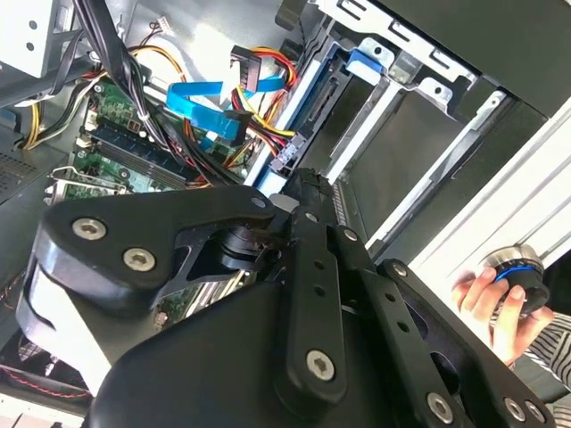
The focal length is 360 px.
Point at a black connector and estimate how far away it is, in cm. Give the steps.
Pixel: (251, 62)
Edges: (246, 49), (246, 90)
Apparent span = 90 - 49 = 41 px
Actual span ≈ 1.9 cm
Depth = focal length · actual span / apparent span = 360 · 1.9 / 41 = 16.7 cm
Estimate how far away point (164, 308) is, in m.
0.440
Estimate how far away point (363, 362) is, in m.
0.078
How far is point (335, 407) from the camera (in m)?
0.064
